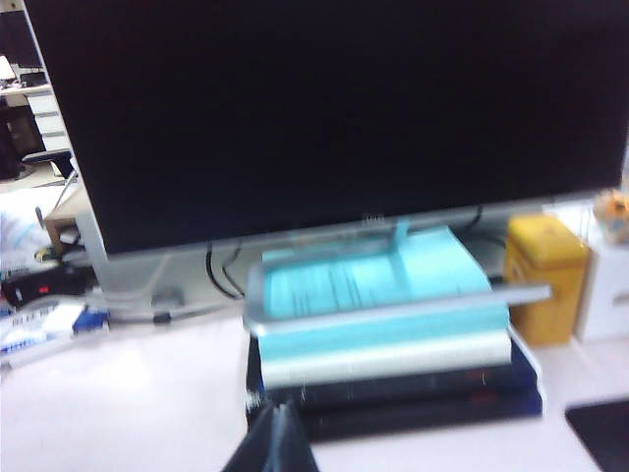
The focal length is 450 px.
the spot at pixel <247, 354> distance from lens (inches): 22.4
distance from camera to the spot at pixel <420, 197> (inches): 17.7
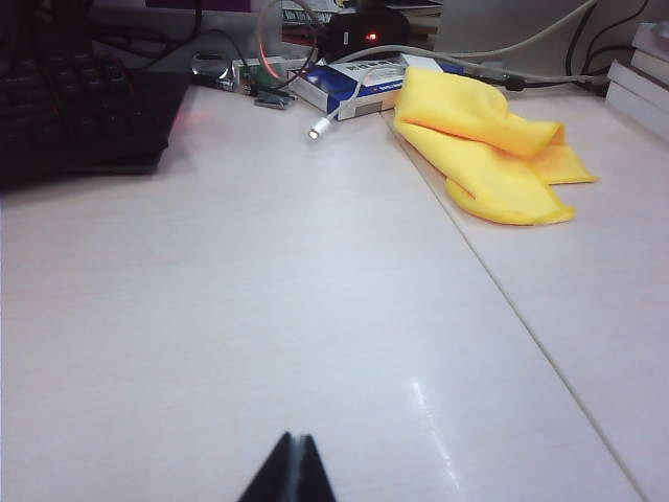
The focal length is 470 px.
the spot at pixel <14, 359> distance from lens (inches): 9.8
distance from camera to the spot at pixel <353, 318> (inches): 11.5
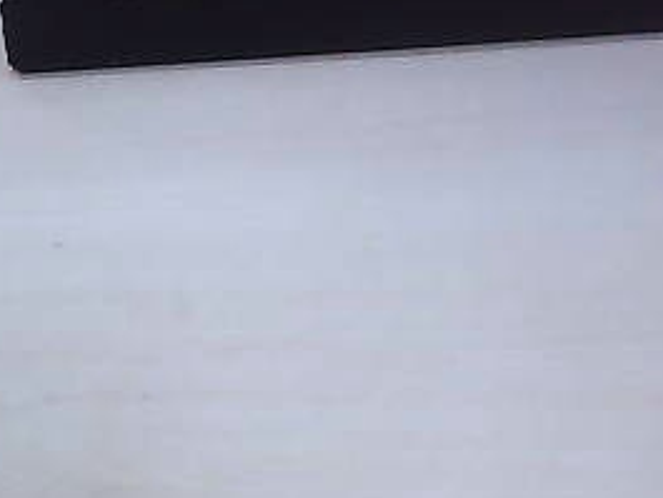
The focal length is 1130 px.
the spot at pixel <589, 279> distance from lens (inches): 11.4
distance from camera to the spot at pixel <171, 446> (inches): 9.8
